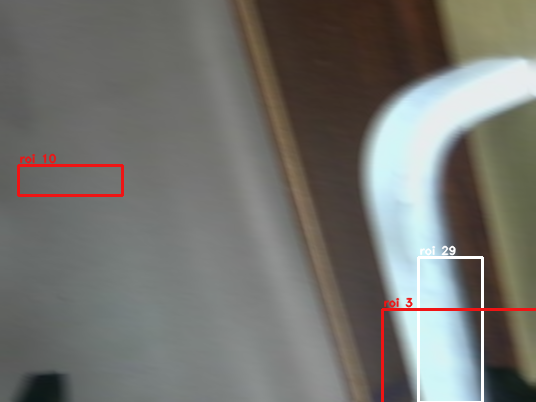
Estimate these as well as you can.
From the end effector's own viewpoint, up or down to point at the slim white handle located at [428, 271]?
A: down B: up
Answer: B
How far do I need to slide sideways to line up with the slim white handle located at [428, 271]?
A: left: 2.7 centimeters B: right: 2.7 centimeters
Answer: B
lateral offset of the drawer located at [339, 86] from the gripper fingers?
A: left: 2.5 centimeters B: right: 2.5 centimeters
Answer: B
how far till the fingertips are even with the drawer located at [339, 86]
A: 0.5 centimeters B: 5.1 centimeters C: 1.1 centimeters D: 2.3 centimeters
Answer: B
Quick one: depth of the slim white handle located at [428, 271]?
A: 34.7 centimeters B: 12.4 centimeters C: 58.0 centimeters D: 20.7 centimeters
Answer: B
